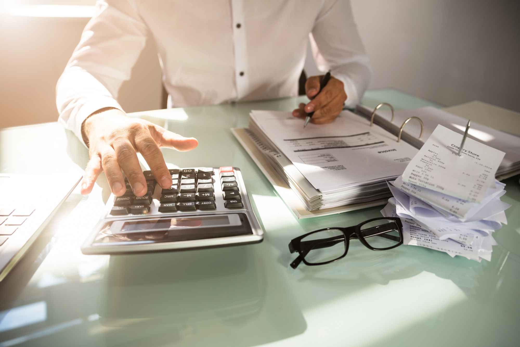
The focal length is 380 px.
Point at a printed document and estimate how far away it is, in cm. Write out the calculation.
Location: (337, 149)
Endpoints: (252, 120), (407, 163)
Span in the image = √((407 − 252)² + (163 − 120)²) = 161 px
True span ≈ 21.3 cm
Distance from the camera = focal length × true span / span in the image = 380 × 21.3 / 161 = 50.3 cm
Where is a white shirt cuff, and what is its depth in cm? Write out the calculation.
Location: (91, 110)
Endpoints: (73, 128), (109, 97)
Span in the image = √((109 − 73)² + (128 − 97)²) = 48 px
True span ≈ 6.7 cm
Distance from the camera = focal length × true span / span in the image = 380 × 6.7 / 48 = 53.0 cm
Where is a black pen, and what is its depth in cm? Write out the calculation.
Location: (321, 88)
Endpoints: (303, 127), (329, 70)
Span in the image = √((329 − 303)² + (127 − 70)²) = 63 px
True span ≈ 11.0 cm
Distance from the camera = focal length × true span / span in the image = 380 × 11.0 / 63 = 66.3 cm
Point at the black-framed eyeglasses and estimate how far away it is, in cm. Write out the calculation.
Location: (341, 238)
Endpoints: (291, 252), (401, 227)
Span in the image = √((401 − 291)² + (252 − 227)²) = 113 px
True span ≈ 11.3 cm
Distance from the camera = focal length × true span / span in the image = 380 × 11.3 / 113 = 38.0 cm
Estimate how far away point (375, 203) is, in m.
0.437
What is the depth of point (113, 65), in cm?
67.8
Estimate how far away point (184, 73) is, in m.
0.814
